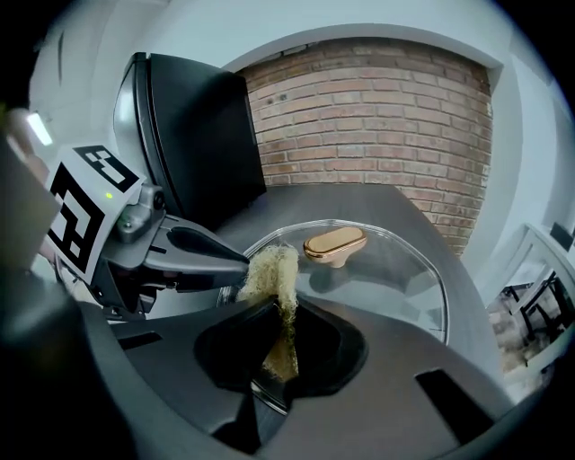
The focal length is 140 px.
Query: What's the camera's distance to the knob at (334,245) (mm)? Number only.
Result: 129
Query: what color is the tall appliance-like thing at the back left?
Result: It's black.
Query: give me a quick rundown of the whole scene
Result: A wrist-view shot of a gray counter with a clear glass lid on it, and a pale yellow scrubbing pad between gripper fingers. Another robot gripper with black-and-white markers reaches in from the left. Behind are a tall dark cabinet or fridge and a brick wall under a white arch.
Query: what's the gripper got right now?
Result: a pale yellow sponge or scrubber
